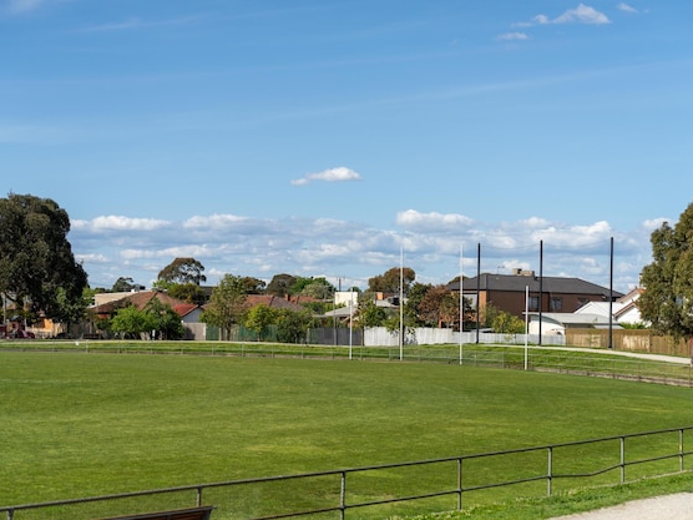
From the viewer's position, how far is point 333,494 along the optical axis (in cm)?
2661

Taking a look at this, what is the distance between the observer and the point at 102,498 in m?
15.3

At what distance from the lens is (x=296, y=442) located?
35346 millimetres

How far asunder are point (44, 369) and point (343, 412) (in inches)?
1200

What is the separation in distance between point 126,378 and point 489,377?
1004 inches

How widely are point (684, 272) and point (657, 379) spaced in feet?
35.5

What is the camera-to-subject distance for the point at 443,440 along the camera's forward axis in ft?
120

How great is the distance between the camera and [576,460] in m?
32.8

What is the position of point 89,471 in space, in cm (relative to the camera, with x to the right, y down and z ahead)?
(-721, 593, 2841)

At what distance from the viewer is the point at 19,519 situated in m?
20.8

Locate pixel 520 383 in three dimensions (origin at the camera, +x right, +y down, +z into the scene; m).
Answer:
(11.29, 8.01, 65.86)

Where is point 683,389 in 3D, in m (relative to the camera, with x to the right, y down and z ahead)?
(21.78, 8.38, 65.54)

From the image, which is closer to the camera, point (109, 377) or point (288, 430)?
point (288, 430)

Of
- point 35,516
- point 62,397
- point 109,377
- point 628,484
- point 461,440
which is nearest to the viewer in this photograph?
point 35,516

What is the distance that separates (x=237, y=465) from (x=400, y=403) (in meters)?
20.5

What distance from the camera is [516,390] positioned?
59519mm

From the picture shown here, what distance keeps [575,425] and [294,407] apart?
12730 millimetres

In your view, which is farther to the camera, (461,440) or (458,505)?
(461,440)

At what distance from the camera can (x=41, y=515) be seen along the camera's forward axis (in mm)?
20570

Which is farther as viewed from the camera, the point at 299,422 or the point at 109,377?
the point at 109,377

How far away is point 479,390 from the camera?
192ft

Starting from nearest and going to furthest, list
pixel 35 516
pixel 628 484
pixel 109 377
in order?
1. pixel 35 516
2. pixel 628 484
3. pixel 109 377

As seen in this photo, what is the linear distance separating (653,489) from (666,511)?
10.9ft
